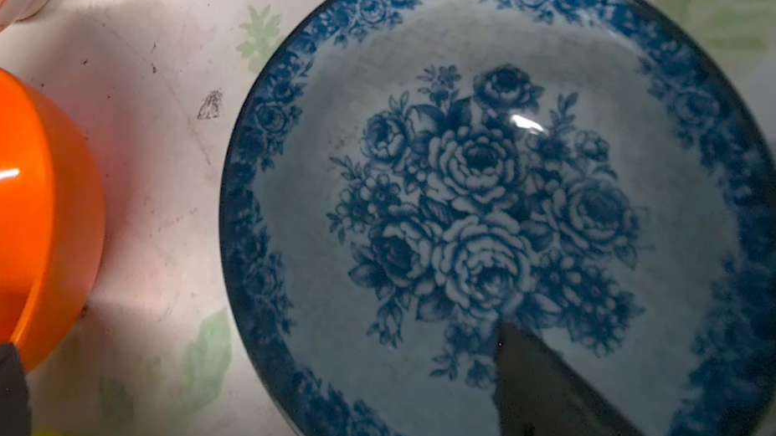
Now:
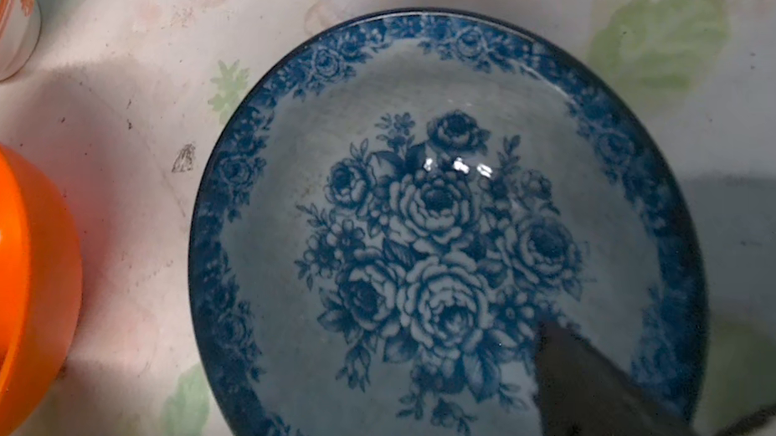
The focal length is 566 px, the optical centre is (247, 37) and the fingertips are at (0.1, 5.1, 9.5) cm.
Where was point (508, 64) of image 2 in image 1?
[575, 15]
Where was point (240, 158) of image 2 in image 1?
[276, 105]
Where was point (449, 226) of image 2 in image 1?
[491, 185]
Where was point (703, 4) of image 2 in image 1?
out of view
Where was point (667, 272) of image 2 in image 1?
[748, 244]
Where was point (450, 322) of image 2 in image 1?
[489, 284]
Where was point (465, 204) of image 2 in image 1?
[510, 163]
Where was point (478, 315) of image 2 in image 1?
[519, 278]
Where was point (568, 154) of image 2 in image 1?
[634, 114]
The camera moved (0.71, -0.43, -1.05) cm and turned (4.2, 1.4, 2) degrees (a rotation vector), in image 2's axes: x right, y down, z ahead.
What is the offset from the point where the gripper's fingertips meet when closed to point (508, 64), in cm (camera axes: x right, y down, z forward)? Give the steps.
Same point in image 1: (575, 15)
Lens distortion: small
Without the rotation = (575, 15) rotated by (-4.2, -1.4, -2) degrees = (556, 45)
Parallax in x = 556 − 508 = 48 px
Pixels from centre = 556 − 247 = 309 px
Depth = (focal length × move right − pixels from centre × move ahead) / parallax = (566 × 0.71 − 309 × (-1.05)) / 48 = (401.86 − (-324.45)) / 48 = 726.31 / 48 = 15.1 cm
Right of the camera = (x − centre x) × depth / focal length = (508 − 247) × 15.1 / 566 = 7.0 cm
Down from the camera = (y − centre y) × depth / focal length = (64 − 37) × 15.1 / 566 = 0.7 cm
Offset = (right, down, depth) − fingertips = (7.0, 0.7, 15.1) − (0.1, 5.1, 9.5) = (6.9, -4.4, 5.6) cm
Between the fingers? no
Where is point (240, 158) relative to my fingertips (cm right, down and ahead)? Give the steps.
Same point in image 1: (276, 105)
Lens distortion: small
Without the rotation = (276, 105) rotated by (-4.2, -1.4, -2) degrees = (266, 147)
Parallax in x = 266 − 240 = 26 px
Pixels from centre = 266 − 247 = 19 px
Depth = (focal length × move right − pixels from centre × move ahead) / parallax = (566 × 0.71 − 19 × (-1.05)) / 26 = (401.86 − (-19.95)) / 26 = 421.81 / 26 = 16.2 cm
Right of the camera ≈ -0.2 cm
Down from the camera ≈ 3.2 cm
Offset = (right, down, depth) − fingertips = (-0.2, 3.2, 16.2) − (0.1, 5.1, 9.5) = (-0.3, -1.9, 6.7) cm
Between the fingers? no
